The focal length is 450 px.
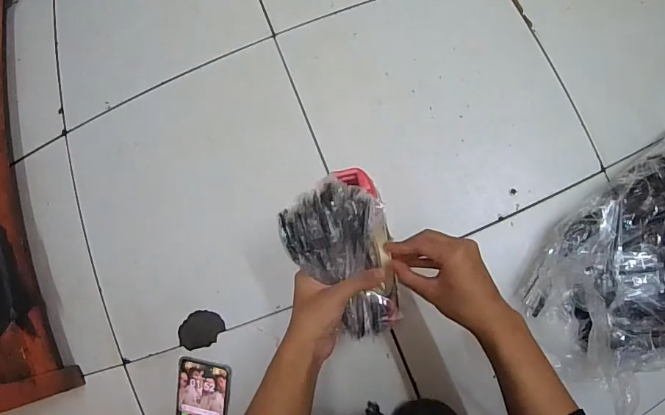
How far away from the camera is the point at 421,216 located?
2.037 ft

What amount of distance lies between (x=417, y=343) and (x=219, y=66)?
1.689ft

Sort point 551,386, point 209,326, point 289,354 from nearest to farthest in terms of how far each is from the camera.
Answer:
point 551,386, point 289,354, point 209,326

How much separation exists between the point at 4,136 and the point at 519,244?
0.849 meters

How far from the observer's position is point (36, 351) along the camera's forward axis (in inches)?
20.57

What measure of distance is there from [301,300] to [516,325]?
0.717 feet

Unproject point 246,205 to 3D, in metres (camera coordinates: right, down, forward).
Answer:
(-0.122, -0.003, 0.636)

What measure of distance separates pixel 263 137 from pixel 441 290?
36.1 centimetres

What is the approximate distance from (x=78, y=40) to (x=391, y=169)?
62.0 centimetres

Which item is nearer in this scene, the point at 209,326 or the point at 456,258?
the point at 456,258

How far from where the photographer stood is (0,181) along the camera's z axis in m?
0.577

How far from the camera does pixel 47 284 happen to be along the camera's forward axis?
2.101 feet

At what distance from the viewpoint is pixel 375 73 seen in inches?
25.77

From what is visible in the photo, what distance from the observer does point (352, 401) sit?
0.581 meters

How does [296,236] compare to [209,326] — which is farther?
[209,326]

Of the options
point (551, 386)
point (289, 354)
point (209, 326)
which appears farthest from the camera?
point (209, 326)

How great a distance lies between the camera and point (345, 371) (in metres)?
0.592

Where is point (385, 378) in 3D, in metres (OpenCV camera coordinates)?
(0.071, 0.235, 0.586)

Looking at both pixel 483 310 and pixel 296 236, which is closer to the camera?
pixel 483 310

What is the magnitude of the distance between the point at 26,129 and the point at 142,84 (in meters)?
0.260

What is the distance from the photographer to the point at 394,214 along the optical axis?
0.622m

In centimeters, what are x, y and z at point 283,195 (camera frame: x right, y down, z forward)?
(-6.9, -1.7, 63.6)

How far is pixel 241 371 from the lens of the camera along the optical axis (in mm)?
597
